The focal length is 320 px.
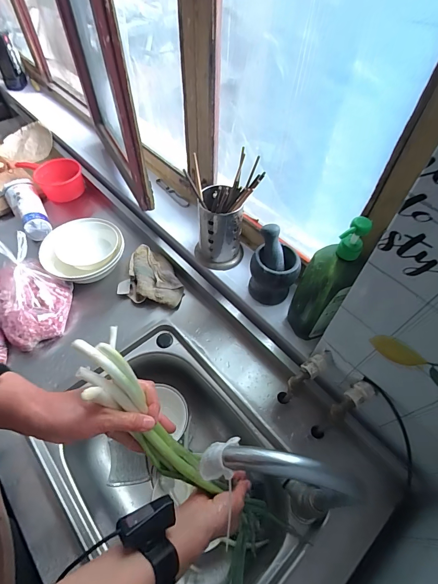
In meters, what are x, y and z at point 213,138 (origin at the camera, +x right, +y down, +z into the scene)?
(-0.013, -0.338, 0.693)

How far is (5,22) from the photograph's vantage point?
51.37 inches

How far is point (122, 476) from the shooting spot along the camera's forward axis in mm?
712

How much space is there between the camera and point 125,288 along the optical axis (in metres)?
0.807

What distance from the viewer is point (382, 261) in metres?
0.384

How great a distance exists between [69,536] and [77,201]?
0.906 m

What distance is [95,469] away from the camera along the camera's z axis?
69.7 cm

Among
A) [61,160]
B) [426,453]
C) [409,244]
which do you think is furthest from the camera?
[61,160]

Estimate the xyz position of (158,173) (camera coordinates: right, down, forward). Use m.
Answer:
(-0.182, -0.358, 0.952)

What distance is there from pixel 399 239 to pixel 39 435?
48.6 cm

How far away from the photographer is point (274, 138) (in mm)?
658

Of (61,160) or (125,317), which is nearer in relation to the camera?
(125,317)

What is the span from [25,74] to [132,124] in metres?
1.084

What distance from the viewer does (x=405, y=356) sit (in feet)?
1.444

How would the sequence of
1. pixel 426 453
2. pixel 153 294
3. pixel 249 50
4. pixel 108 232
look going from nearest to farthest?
pixel 426 453
pixel 249 50
pixel 153 294
pixel 108 232

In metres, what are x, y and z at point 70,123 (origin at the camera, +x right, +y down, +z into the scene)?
(-0.561, -0.638, 1.193)

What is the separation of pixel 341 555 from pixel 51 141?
4.780ft

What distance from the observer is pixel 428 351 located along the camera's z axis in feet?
1.333

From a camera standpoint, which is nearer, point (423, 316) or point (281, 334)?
point (423, 316)

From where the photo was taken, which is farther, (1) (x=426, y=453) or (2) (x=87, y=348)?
(1) (x=426, y=453)

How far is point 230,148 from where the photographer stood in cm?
74.4

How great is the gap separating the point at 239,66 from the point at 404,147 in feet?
1.290

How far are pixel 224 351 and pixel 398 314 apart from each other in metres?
0.396
